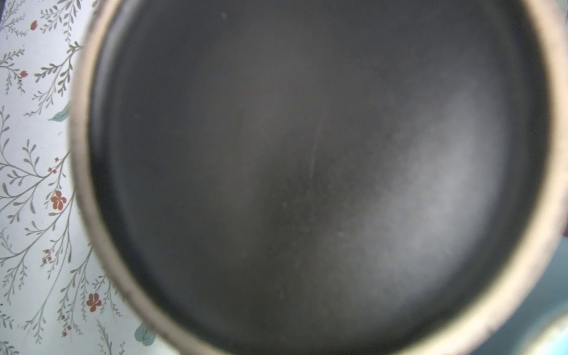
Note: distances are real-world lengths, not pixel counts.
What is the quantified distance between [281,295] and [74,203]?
229 millimetres

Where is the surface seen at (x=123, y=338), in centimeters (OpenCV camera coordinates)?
(-13.6, 12.7, 16.8)

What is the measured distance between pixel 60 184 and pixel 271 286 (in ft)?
0.79

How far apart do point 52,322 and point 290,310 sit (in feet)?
0.86

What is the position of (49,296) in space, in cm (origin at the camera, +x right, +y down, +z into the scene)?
(-20.9, 9.9, 17.7)

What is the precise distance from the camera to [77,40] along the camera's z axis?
18.2 centimetres

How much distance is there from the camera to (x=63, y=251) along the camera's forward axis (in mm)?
177

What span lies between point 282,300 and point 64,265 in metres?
0.24

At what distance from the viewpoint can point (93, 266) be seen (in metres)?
0.17

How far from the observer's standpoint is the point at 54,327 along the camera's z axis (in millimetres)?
175

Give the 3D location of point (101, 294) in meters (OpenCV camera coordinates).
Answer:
(-0.158, 0.094, 0.171)

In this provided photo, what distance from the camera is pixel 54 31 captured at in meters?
0.18

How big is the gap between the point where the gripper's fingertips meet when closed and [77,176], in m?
0.09

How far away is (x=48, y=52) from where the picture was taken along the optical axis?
18.4 cm

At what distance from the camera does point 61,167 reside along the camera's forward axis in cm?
17.9

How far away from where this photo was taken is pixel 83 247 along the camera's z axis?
0.572ft

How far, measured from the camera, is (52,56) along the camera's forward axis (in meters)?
0.18

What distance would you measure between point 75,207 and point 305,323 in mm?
232
